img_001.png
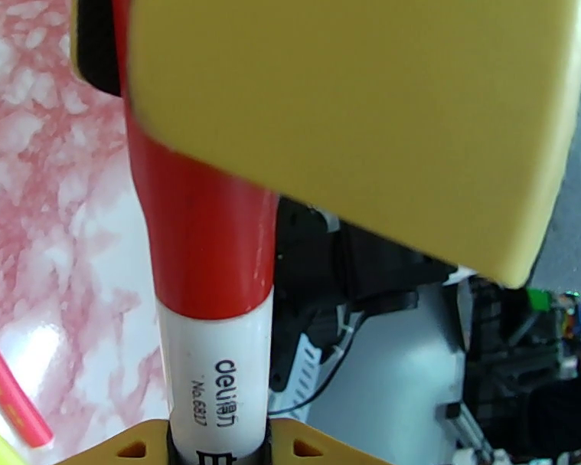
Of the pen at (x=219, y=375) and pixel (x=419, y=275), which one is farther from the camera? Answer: Pixel (x=419, y=275).
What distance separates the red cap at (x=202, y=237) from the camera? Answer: 58 mm.
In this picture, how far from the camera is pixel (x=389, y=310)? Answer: 382 mm.
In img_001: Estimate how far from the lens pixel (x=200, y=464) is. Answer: 75 mm.
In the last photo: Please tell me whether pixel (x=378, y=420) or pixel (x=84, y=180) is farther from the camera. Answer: Pixel (x=378, y=420).
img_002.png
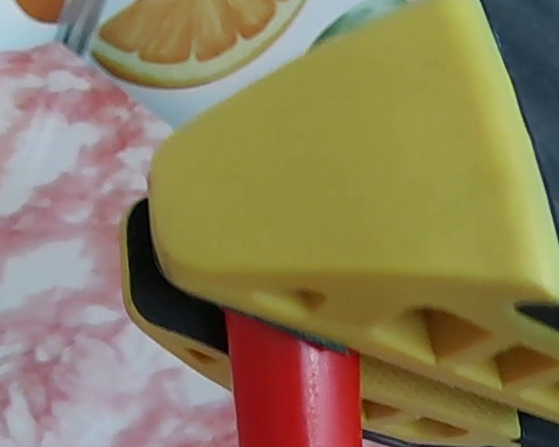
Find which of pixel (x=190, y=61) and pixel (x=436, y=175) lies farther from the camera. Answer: Pixel (x=190, y=61).
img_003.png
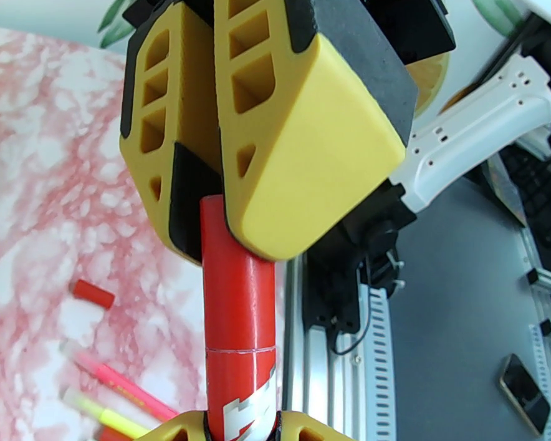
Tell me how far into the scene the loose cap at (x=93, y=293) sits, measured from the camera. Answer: 354 mm.
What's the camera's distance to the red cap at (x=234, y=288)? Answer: 80 mm.
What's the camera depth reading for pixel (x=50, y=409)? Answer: 285 mm.
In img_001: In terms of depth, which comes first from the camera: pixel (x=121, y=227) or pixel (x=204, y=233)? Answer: Pixel (x=204, y=233).
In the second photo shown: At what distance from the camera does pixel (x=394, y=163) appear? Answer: 64 mm.
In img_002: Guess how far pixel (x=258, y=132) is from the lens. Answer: 70 mm.
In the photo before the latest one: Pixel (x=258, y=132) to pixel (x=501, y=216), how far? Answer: 26 mm.
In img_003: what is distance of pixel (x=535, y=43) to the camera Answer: 312 mm.
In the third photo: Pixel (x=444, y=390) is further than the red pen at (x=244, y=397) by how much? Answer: 388 mm.
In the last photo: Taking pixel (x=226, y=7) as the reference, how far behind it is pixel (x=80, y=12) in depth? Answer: 472 mm.
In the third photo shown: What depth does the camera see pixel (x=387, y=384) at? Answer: 438 mm.
